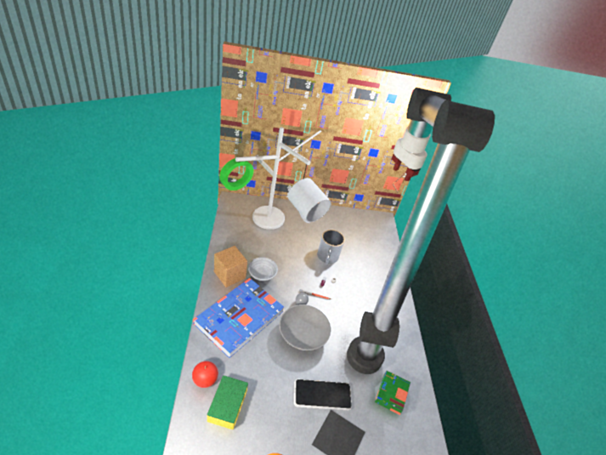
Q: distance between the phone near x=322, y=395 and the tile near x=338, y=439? The distance is about 108 millimetres.
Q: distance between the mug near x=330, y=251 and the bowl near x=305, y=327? The distance is about 260 millimetres.
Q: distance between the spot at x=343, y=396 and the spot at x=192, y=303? The distance is about 1062 millimetres.
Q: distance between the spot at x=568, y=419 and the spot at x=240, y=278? The distance is about 1596 millimetres.
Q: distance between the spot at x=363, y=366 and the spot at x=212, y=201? The distance is about 1590 millimetres.
